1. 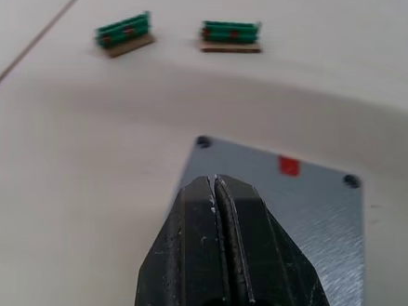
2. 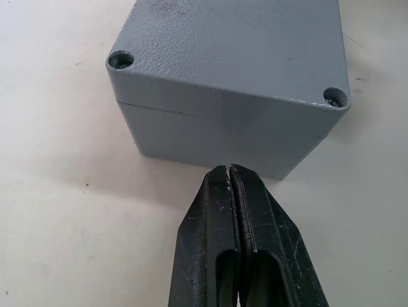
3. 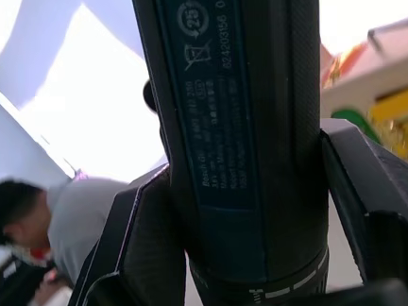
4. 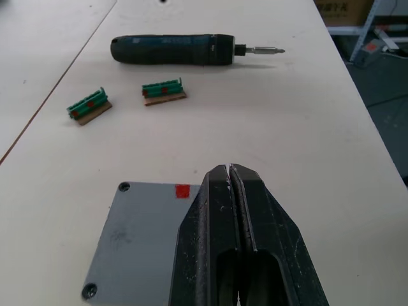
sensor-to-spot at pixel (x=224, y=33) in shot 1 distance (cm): 30
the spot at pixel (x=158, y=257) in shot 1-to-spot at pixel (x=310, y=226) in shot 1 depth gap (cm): 8
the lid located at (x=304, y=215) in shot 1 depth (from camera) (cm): 14
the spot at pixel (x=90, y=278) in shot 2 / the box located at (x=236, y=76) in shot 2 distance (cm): 9
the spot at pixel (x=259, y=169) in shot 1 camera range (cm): 16
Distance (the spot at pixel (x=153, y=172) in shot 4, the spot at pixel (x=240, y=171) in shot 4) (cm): 17
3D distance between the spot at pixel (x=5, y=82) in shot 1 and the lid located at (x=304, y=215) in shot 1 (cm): 23
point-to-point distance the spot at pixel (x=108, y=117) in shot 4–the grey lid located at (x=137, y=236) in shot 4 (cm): 18
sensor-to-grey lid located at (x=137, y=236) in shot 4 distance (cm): 14
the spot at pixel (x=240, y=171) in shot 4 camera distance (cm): 8
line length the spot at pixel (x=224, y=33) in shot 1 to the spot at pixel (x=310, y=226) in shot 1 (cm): 21
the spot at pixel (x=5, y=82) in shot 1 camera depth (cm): 26
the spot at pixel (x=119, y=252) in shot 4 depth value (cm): 14
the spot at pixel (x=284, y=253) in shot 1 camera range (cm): 7
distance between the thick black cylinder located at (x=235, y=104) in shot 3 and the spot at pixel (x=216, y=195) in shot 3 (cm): 2
